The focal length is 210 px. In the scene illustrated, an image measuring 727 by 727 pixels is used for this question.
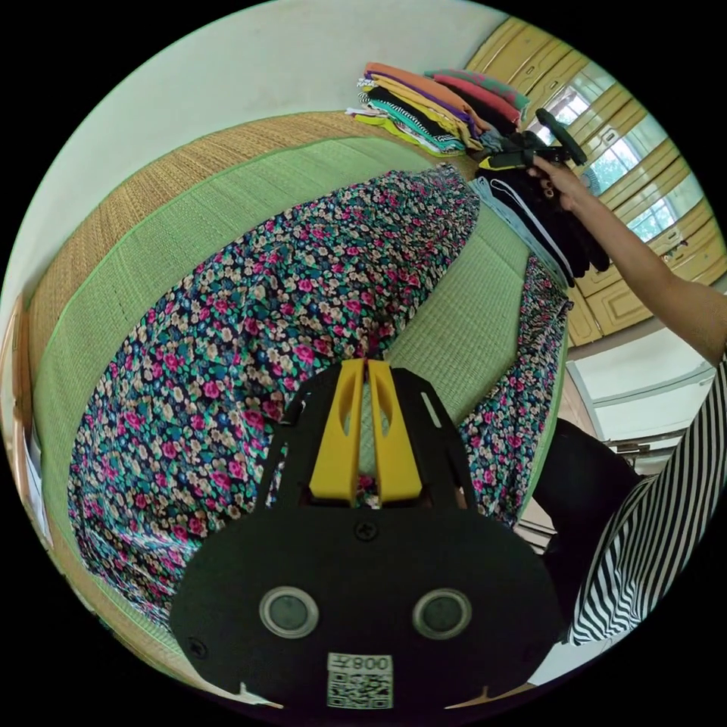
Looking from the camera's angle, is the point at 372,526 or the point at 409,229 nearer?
the point at 372,526

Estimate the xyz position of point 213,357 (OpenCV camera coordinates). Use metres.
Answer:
(-0.147, -0.012, 0.175)

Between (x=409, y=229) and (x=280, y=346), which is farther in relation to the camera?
(x=409, y=229)

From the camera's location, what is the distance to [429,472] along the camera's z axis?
0.218 ft

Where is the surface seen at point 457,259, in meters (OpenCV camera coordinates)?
(0.144, -0.175, 0.295)

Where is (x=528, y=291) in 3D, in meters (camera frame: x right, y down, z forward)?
(0.315, -0.155, 0.332)

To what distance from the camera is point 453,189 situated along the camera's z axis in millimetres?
359

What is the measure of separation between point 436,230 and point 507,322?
187mm

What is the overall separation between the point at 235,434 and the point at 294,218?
0.875 feet

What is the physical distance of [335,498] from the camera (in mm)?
62

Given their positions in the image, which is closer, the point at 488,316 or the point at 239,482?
the point at 239,482

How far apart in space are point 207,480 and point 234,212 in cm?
32.8

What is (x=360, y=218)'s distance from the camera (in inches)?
10.24

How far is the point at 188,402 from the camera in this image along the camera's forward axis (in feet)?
0.524

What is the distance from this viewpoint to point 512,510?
0.204 metres

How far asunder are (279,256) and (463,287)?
0.251m

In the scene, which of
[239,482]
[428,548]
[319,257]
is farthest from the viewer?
[319,257]

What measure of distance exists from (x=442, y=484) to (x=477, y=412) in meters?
0.200

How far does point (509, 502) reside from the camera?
0.209 metres

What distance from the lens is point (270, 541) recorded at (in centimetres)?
4.2

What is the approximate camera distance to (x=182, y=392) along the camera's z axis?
0.159 metres

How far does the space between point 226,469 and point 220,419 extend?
0.047m

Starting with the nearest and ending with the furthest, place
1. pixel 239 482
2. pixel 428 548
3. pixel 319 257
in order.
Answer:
pixel 428 548
pixel 239 482
pixel 319 257
